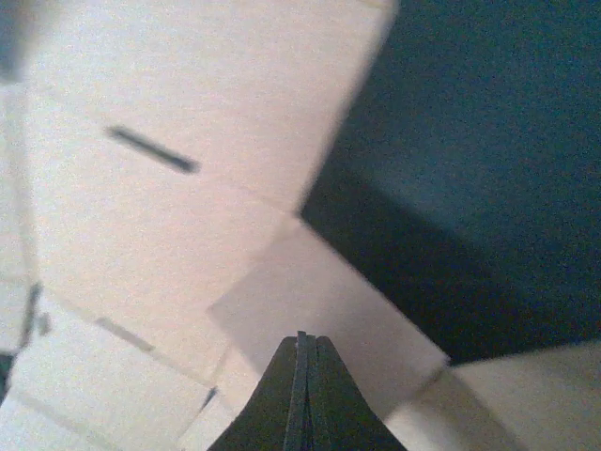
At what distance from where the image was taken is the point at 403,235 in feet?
0.436

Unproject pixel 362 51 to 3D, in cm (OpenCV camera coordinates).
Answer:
(2.5, -6.7, 14.0)

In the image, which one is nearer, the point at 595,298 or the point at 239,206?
the point at 595,298

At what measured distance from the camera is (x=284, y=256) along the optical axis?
113 mm

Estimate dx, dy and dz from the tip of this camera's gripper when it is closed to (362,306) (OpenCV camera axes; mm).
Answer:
(16, -10, 10)

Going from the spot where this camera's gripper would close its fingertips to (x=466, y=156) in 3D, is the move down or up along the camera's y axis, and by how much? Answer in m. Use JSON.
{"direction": "up", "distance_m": 0.057}

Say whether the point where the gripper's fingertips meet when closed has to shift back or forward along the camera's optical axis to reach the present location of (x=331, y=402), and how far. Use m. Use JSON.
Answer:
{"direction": "back", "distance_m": 0.033}

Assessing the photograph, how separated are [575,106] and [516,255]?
0.047 m

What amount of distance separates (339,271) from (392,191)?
0.139ft

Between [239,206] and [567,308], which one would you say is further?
[239,206]

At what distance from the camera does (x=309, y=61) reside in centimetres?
15.0

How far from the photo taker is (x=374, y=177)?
0.139m

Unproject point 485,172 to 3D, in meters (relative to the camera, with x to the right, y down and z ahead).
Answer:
(0.062, -0.018, 0.120)

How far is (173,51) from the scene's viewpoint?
0.605 feet

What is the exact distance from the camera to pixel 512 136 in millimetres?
116

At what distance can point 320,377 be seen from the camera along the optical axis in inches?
2.85

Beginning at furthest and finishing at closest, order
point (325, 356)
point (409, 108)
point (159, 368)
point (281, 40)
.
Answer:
1. point (159, 368)
2. point (281, 40)
3. point (409, 108)
4. point (325, 356)

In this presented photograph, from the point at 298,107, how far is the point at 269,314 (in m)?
0.090

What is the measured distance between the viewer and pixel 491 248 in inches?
4.66

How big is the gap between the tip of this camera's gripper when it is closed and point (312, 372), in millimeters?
21

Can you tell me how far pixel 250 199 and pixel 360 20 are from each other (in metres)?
0.085

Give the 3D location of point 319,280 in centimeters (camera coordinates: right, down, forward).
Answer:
(0.7, 1.6, 10.9)

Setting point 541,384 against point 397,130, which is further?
point 397,130

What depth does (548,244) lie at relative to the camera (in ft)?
0.362

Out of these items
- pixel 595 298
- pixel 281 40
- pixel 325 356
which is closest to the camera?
pixel 325 356

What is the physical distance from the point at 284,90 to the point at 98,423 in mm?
230

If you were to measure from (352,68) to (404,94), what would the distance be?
0.024 m
